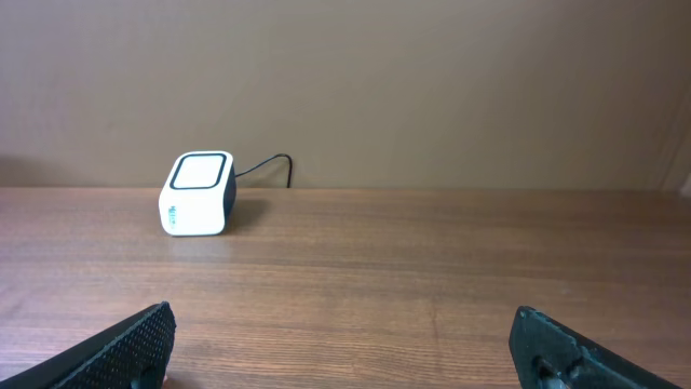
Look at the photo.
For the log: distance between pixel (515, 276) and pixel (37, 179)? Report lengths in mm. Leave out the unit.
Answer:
851
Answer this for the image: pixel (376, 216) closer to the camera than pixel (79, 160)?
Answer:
Yes.
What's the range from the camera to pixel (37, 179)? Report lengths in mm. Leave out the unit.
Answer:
677
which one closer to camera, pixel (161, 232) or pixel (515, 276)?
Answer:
pixel (515, 276)
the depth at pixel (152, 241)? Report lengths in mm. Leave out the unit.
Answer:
487
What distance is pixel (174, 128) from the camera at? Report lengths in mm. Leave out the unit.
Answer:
617
